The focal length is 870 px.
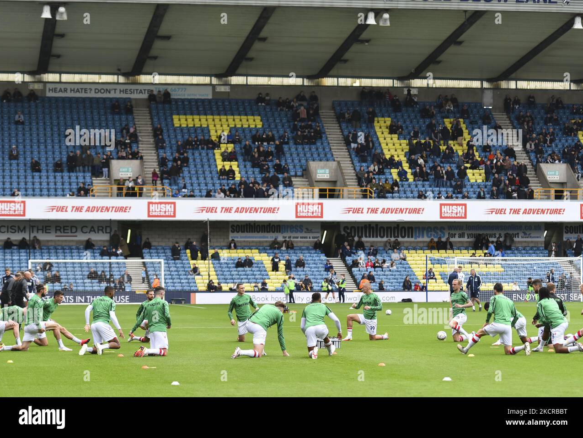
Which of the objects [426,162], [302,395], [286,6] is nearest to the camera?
[302,395]

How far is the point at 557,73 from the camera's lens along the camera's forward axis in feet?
197

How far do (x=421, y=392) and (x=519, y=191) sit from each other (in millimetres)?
41206

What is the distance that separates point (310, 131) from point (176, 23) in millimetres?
12808

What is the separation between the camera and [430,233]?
54859 millimetres

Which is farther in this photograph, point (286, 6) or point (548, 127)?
point (548, 127)

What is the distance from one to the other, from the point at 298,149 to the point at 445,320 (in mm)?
23970

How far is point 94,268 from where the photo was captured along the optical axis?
46113 mm

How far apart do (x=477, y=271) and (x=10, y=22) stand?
94.1 ft

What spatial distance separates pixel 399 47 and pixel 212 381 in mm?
40918

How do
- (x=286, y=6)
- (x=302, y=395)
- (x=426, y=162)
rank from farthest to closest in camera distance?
(x=426, y=162) → (x=286, y=6) → (x=302, y=395)

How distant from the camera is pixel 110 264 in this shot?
46549mm

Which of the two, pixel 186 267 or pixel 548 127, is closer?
pixel 186 267

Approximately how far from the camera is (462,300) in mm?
23648

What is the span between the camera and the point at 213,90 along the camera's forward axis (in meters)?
58.4

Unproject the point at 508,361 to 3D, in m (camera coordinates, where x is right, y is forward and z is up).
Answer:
(4.70, 18.88, -3.08)

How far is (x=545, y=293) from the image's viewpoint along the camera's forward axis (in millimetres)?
20177

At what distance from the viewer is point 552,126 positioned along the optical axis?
2366 inches

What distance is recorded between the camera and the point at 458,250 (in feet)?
178

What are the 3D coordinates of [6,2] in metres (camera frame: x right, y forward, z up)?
(-14.28, 43.68, 10.79)

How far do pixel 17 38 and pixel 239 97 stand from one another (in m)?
15.8

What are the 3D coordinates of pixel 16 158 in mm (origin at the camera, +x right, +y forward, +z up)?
(-16170, 51342, 3538)
